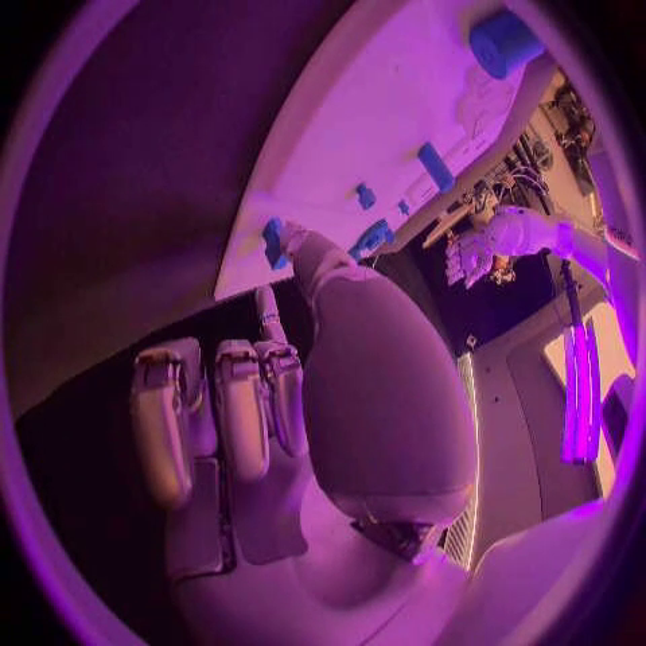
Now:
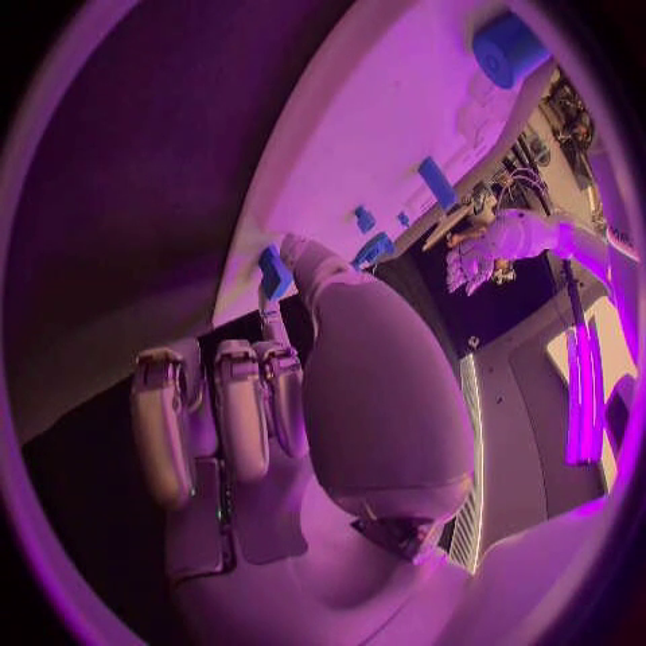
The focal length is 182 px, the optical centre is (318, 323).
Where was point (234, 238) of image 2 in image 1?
[242, 205]
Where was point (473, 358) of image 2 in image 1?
[470, 358]
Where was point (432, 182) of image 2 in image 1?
[432, 169]
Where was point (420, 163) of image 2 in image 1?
[419, 147]
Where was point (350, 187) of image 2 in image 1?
[353, 163]
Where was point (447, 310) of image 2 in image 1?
[445, 308]
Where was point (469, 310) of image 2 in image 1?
[467, 309]
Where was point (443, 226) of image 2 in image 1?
[444, 224]
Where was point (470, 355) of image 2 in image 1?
[467, 355]
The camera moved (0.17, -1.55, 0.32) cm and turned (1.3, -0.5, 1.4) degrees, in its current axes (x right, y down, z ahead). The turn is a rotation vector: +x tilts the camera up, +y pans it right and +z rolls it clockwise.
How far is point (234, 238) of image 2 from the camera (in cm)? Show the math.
Same point in image 1: (242, 205)
Lens distortion: too large to triangulate
Depth by eye ≈ 9.9 cm
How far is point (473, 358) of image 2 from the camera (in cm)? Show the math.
Same point in image 1: (470, 358)
Lens distortion: too large to triangulate
Depth by eye ≈ 200.4 cm
